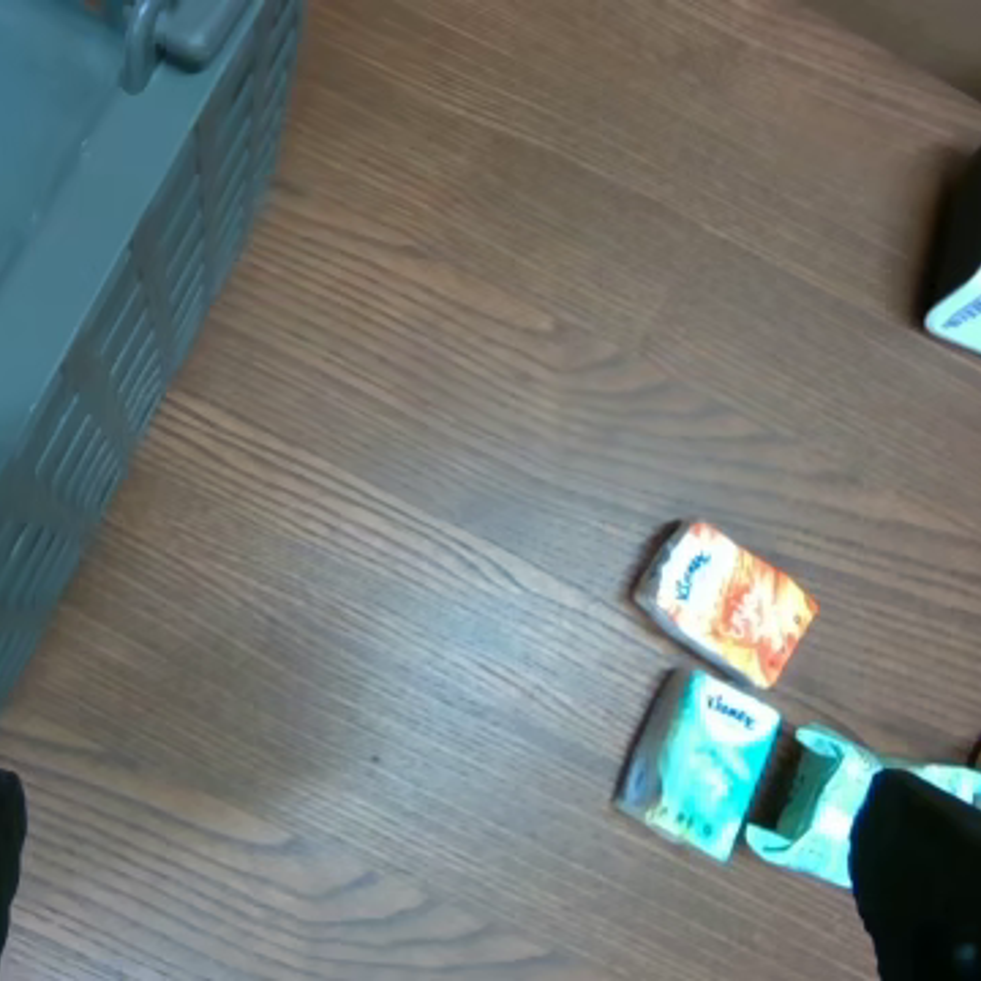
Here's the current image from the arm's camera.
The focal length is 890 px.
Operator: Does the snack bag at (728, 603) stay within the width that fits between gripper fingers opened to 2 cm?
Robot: No
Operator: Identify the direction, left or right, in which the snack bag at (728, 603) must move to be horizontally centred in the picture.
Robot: Left
